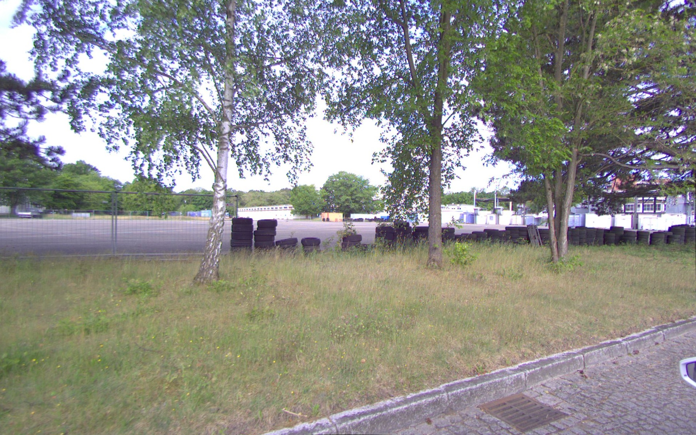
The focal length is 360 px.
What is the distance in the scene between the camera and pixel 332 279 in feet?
21.3

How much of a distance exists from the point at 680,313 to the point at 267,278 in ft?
22.0

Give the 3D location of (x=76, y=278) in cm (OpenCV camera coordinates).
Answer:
(-476, 98, 619)

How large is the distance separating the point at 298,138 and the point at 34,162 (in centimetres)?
575

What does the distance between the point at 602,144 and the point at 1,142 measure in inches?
583

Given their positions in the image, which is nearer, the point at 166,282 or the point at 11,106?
the point at 166,282

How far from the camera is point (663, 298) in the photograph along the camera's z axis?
618 cm

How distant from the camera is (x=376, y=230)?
11.9m

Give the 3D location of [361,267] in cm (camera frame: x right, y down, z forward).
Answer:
(26, 107, 849)

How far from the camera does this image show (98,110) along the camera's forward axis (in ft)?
23.9

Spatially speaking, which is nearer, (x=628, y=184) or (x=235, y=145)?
(x=235, y=145)

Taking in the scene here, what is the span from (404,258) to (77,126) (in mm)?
7682

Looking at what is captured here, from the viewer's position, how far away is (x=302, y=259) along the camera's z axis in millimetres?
10016

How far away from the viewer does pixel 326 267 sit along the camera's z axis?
7756 mm

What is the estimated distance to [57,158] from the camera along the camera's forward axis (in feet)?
26.3

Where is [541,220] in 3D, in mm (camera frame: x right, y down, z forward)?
(5048, 19, 9438)

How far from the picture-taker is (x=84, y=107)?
714 centimetres

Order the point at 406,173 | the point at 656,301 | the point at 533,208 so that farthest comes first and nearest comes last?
the point at 533,208 > the point at 406,173 > the point at 656,301

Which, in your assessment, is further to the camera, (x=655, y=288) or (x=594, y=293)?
(x=655, y=288)

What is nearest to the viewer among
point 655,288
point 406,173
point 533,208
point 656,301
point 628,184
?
point 656,301

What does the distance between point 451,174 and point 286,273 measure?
16.6 ft

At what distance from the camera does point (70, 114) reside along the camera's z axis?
6.53 meters

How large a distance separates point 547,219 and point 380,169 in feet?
18.1
